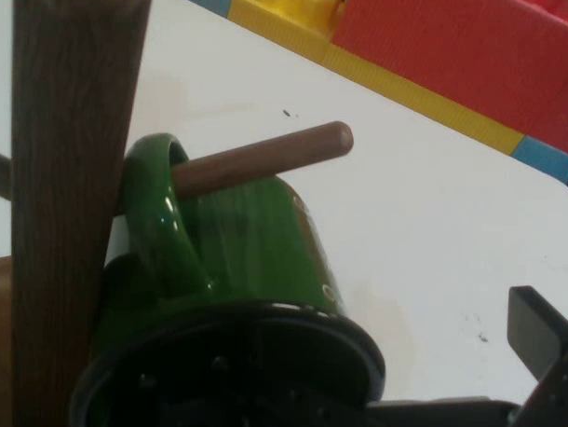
From the viewpoint of this photo, the spot at pixel (155, 206) is 0.14m away.
Between the green mug @ (247, 263) and the wooden post @ (70, 179), the more distant from the lens is the green mug.
The distance of the green mug @ (247, 263) from the spot at pixel (258, 61) is about 0.36m.
The distance from the camera to the spot at pixel (258, 61) is 0.49m.
The camera depth at the spot at pixel (342, 193) is 0.40m.
